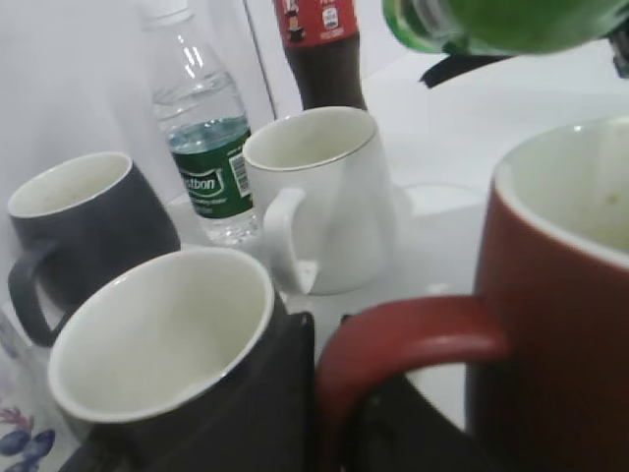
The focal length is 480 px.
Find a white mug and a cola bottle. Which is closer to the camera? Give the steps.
White mug: at (329, 197), depth ~ 25.5 cm
Cola bottle: at (319, 50), depth ~ 35.4 cm
Depths: 25.5 < 35.4
Closer: white mug
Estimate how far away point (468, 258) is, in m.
0.288
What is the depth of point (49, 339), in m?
0.264
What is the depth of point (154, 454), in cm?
14.3
